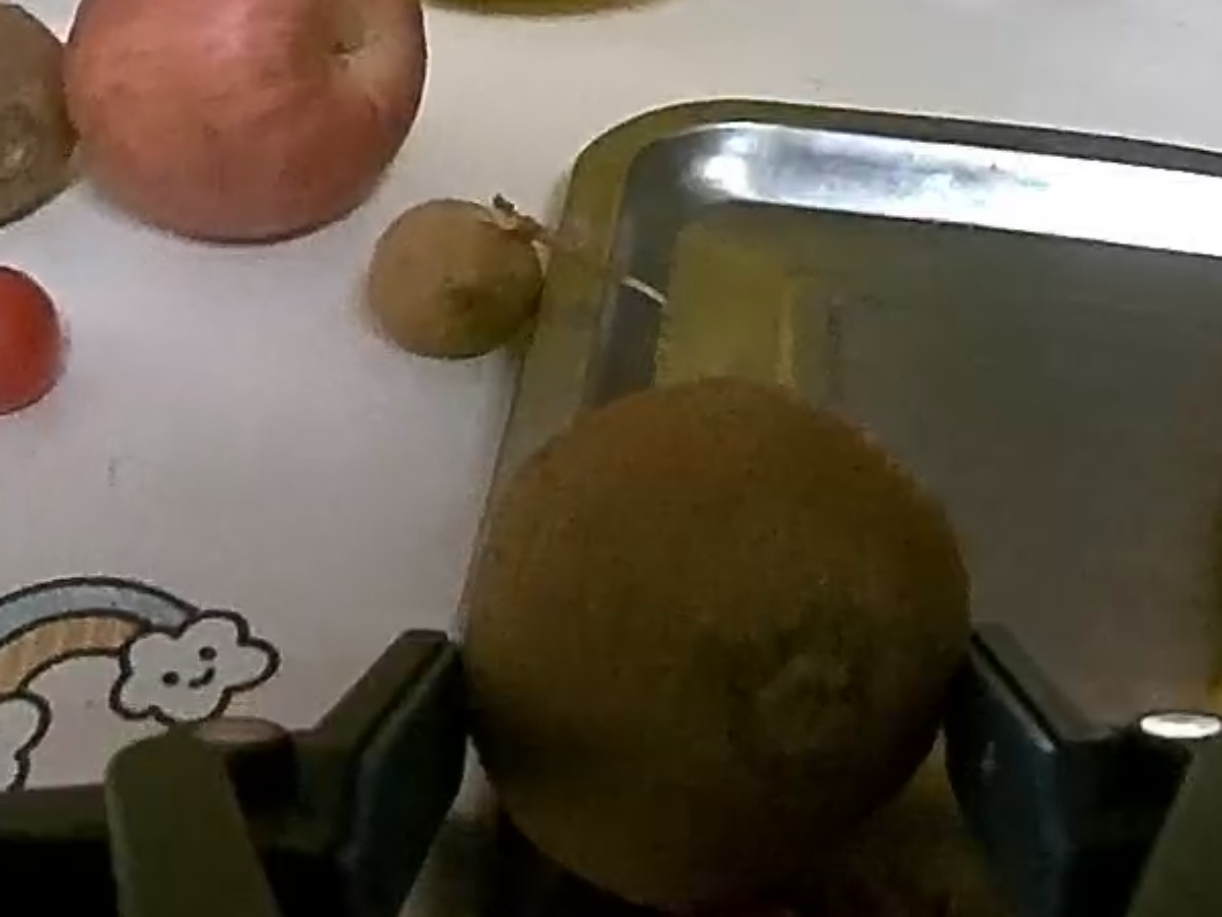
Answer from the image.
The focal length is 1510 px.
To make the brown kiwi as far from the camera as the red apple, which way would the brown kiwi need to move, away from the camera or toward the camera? away from the camera
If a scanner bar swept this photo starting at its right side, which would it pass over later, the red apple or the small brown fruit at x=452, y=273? the red apple
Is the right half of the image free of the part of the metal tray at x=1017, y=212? no
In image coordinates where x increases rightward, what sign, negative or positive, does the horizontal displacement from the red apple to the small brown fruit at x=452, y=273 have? positive
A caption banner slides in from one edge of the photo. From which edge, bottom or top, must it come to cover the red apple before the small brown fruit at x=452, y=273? top
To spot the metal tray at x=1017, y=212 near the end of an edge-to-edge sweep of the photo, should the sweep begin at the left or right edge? left
